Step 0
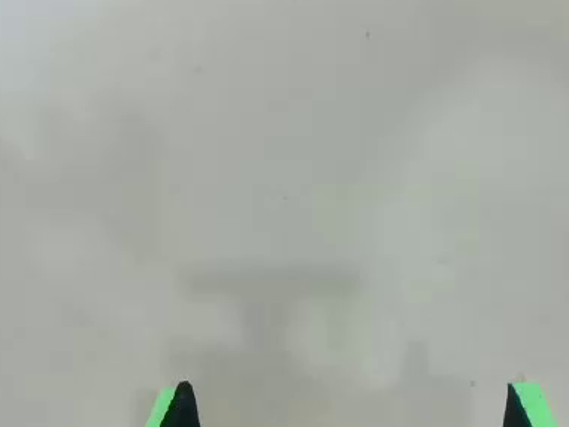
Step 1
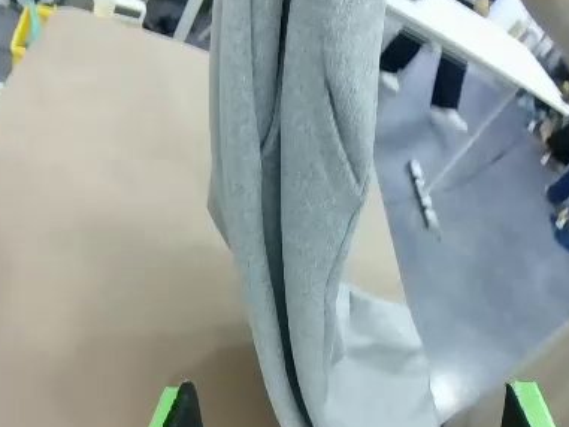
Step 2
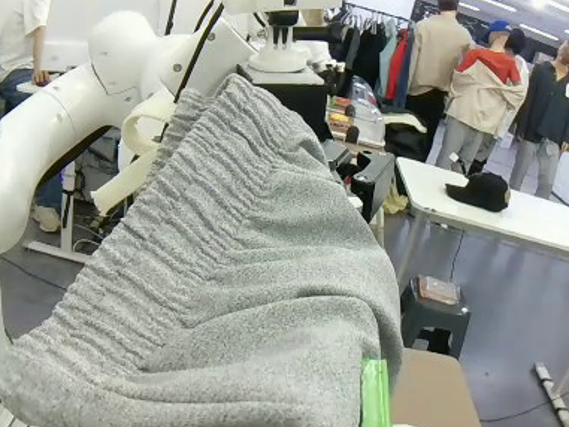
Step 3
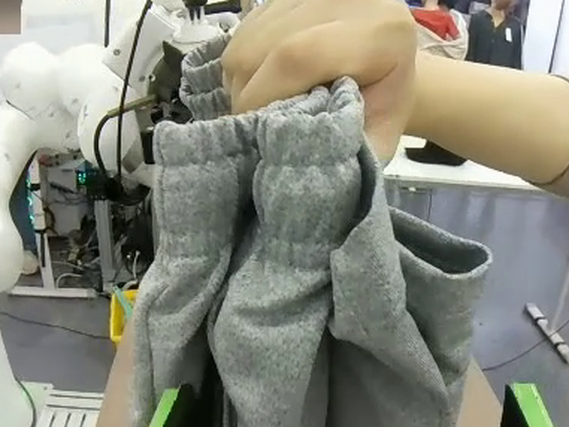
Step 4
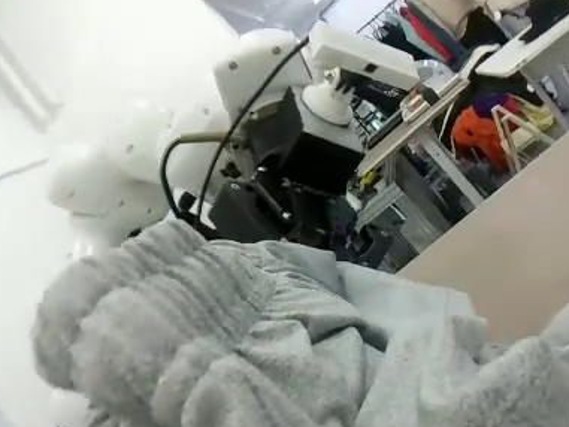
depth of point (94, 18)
Looking through the camera, point (94, 18) is about 156.9 inches away.
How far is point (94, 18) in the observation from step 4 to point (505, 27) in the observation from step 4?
The straight-line distance between point (94, 18) in the observation from step 4 and point (505, 27) in the observation from step 4 is 121.6 inches.
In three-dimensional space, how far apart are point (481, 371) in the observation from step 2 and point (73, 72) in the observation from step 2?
Point (481, 371) in the observation from step 2 and point (73, 72) in the observation from step 2 sit about 87.1 inches from each other.
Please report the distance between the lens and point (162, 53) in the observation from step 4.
Point (162, 53) in the observation from step 4 appears at a camera distance of 155.6 inches.
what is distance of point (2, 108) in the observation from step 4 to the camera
Measured from the camera, point (2, 108) in the observation from step 4 is 164.7 inches away.
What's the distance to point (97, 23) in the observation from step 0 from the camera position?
The camera depth at point (97, 23) in the observation from step 0 is 10.4 inches.
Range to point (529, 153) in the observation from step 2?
The depth of point (529, 153) in the observation from step 2 is 160.2 inches.
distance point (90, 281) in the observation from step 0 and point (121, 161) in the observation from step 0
From point (90, 281) in the observation from step 0 to point (121, 161) in the observation from step 0 it is 2.3 inches.
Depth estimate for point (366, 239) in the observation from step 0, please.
The depth of point (366, 239) in the observation from step 0 is 9.8 inches.
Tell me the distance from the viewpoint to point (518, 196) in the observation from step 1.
In camera coordinates, point (518, 196) in the observation from step 1 has a depth of 123.7 inches.
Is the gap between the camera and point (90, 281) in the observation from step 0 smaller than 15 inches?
Yes
